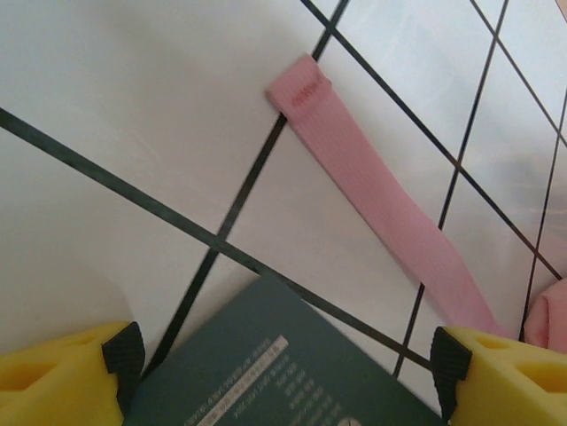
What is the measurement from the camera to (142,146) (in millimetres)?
101

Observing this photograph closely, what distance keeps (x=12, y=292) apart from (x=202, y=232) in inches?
1.94

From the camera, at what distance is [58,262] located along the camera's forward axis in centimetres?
8.9

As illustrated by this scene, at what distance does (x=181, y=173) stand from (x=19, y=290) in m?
0.05

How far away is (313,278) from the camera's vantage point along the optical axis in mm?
131

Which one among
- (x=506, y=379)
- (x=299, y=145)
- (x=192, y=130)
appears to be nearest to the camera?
(x=506, y=379)

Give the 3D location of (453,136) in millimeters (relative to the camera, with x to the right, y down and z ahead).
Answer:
(91, -42, 186)

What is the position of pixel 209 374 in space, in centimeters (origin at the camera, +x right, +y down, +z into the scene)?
(-1.9, 4.3, 9.4)

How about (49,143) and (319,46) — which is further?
(319,46)

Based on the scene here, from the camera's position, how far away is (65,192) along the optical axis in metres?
0.09

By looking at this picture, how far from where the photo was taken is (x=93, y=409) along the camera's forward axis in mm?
71

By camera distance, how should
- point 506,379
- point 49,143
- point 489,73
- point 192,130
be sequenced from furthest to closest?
point 489,73
point 192,130
point 49,143
point 506,379

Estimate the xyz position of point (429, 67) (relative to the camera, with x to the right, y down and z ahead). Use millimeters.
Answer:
(76, -75, 178)

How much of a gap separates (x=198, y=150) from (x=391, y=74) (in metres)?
0.10

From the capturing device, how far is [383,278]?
0.494ft

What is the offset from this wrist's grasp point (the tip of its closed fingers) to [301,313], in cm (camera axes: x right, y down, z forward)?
(0.5, -0.4, 1.3)

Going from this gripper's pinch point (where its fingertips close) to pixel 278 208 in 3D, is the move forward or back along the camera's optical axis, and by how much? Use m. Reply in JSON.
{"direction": "forward", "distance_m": 0.031}

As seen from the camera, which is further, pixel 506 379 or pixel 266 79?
pixel 266 79

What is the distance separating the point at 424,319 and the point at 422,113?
0.10 m

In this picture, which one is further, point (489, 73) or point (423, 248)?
point (489, 73)

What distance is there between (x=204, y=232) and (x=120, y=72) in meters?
0.05

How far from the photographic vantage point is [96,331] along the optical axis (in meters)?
0.08

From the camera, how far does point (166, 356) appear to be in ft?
0.33

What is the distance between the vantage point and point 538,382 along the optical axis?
7.4cm

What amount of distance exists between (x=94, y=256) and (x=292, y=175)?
0.229 feet

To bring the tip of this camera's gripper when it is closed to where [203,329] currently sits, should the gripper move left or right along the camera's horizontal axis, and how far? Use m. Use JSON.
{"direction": "left", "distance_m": 0.025}

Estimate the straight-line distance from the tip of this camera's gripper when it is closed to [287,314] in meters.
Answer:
0.01
